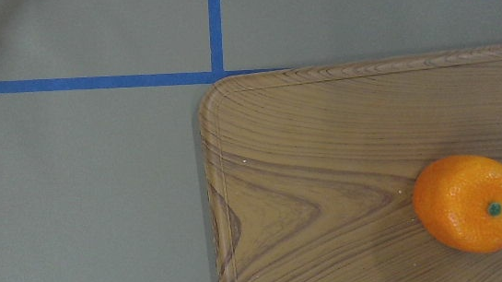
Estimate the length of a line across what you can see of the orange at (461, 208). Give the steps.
Physical size ≈ 6.9 cm
Opposite edges: (461, 155), (461, 251)
Apparent size = 251 - 155 = 96 px
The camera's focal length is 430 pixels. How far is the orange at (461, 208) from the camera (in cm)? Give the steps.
Distance from the camera = focal length * physical size / apparent size = 430 * 6.9 / 96 = 30.9 cm
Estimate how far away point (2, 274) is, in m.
0.345
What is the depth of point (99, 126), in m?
0.352
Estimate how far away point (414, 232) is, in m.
0.345
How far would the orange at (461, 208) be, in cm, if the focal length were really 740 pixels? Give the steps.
Distance from the camera = focal length * physical size / apparent size = 740 * 6.9 / 96 = 53.2 cm
